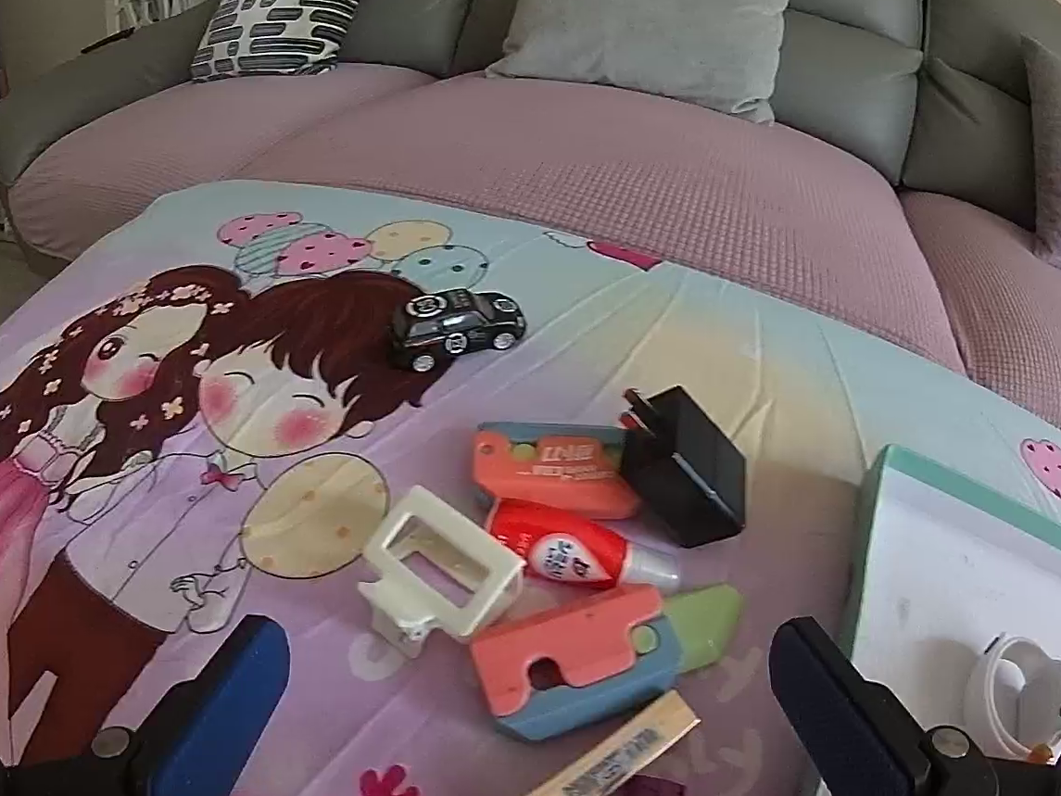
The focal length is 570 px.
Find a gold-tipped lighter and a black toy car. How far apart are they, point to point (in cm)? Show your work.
Gold-tipped lighter: pixel (589, 777), depth ≈ 15.4 cm
Black toy car: pixel (457, 327), depth ≈ 27.5 cm
Gap in the image plane ≈ 17.1 cm
Depth gap = 27.5 - 15.4 = 12.1 cm
Straight-line distance = sqrt(gap in the image plane^2 + depth gap^2) = sqrt(17.1^2 + 12.1^2) = 20.9 cm
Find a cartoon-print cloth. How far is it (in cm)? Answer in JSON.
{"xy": [94, 471], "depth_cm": 23.4}
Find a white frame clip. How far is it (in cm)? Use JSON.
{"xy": [441, 568], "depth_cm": 19.7}
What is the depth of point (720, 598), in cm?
20.2
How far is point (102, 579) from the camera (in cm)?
19.8
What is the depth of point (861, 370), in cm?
30.1
